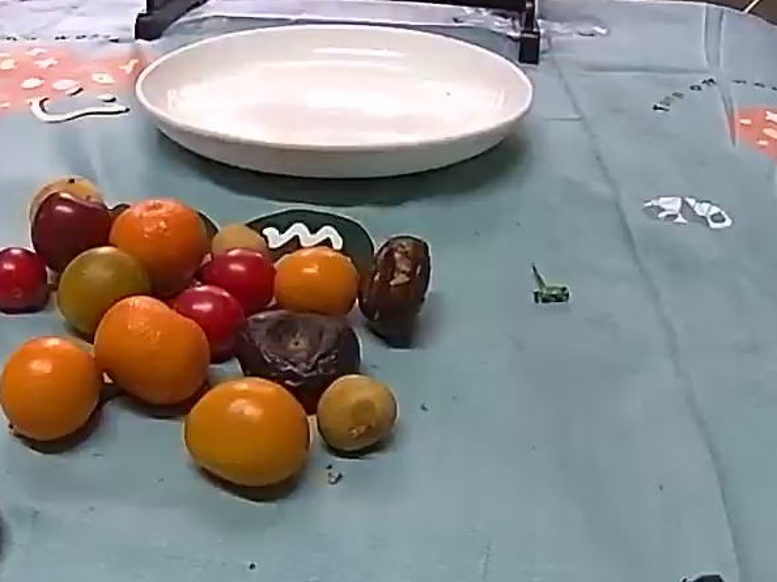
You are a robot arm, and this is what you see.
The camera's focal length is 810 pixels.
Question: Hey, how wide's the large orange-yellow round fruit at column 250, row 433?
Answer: 4.2 centimetres.

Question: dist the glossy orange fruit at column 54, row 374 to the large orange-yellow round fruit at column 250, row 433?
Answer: 7.8 centimetres.

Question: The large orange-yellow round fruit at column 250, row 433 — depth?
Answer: 26.0 centimetres.

